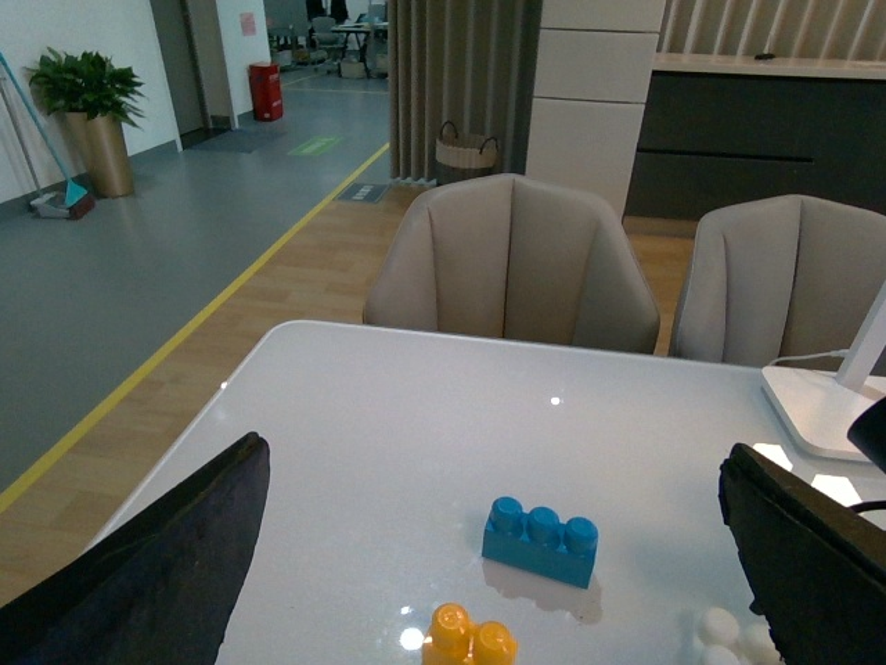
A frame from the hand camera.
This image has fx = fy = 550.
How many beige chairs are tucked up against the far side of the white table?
Two
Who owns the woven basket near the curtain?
Can't tell from the photo
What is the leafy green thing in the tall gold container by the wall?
A potted plant
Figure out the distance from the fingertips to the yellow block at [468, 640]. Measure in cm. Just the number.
33.1
